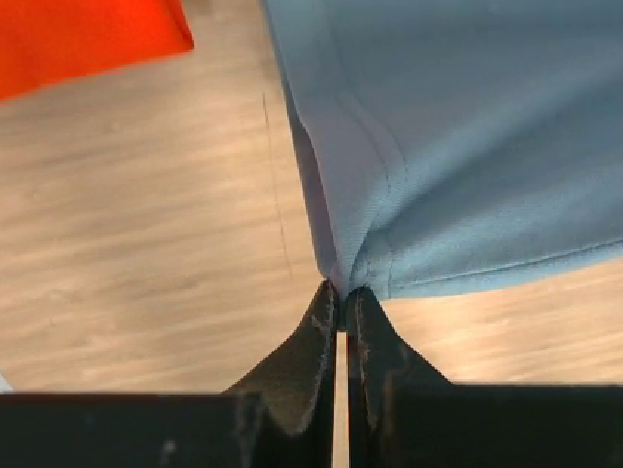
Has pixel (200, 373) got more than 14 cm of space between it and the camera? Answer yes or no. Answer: Yes
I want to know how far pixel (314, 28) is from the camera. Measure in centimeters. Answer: Estimated at 22.7 cm.
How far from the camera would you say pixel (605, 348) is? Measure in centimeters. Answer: That's 34.4 cm.
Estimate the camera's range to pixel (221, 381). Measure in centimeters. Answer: About 34.2 cm.
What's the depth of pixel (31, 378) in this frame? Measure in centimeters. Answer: I'd say 33.2 cm.
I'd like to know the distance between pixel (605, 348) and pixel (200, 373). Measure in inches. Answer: My estimate is 9.6 in.
